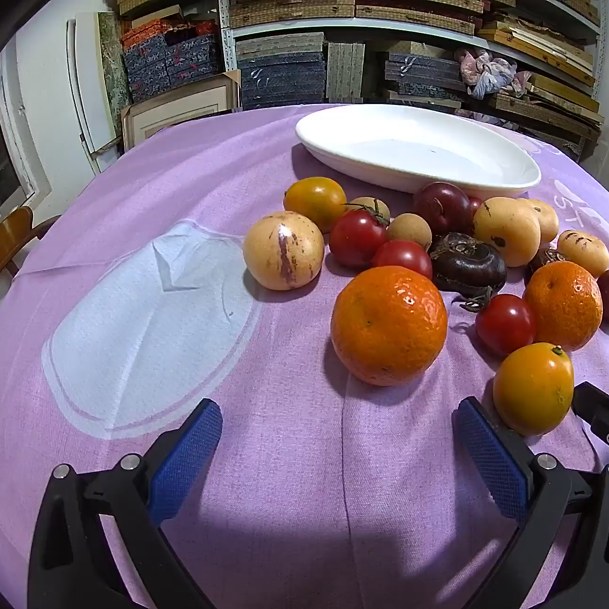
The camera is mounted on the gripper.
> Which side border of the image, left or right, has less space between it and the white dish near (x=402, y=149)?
Right.
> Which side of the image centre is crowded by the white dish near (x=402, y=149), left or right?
Right.
